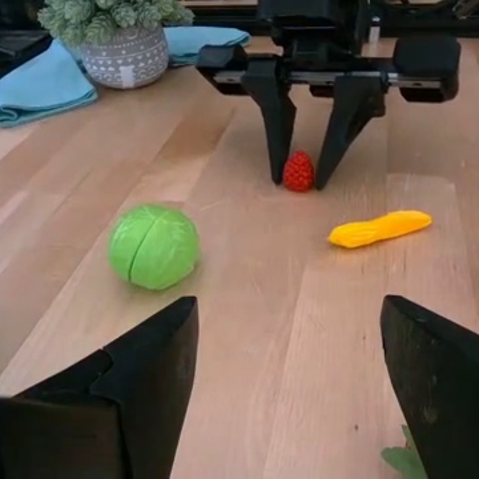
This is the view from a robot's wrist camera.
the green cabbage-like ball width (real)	4.9 centimeters
